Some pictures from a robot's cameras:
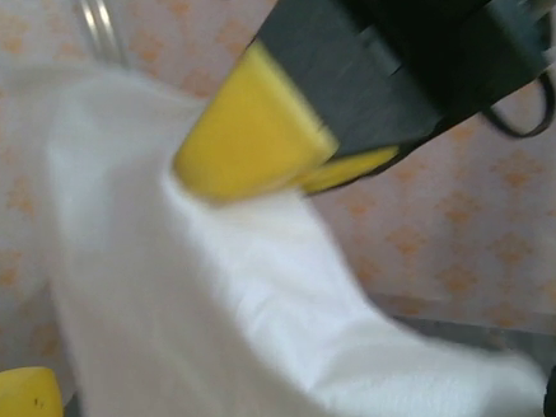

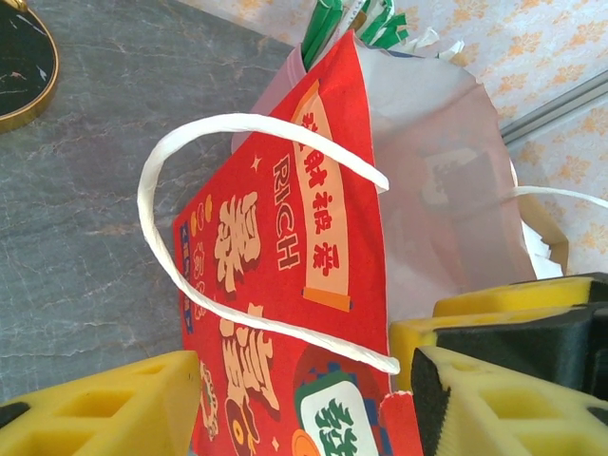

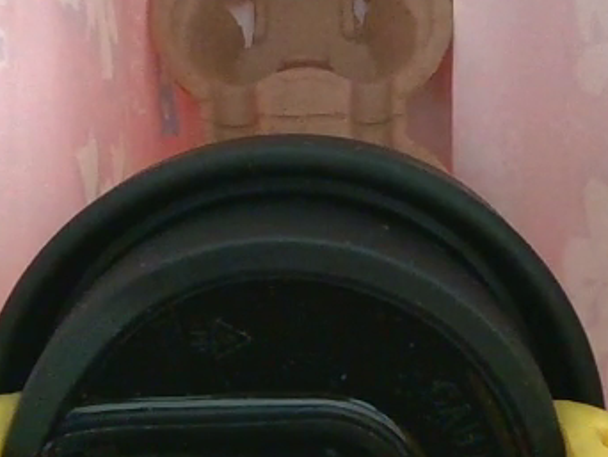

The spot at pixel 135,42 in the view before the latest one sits 41.5 cm from the camera.
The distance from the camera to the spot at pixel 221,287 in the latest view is 7.8 cm.
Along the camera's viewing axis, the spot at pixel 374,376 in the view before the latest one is 12.5 cm out.
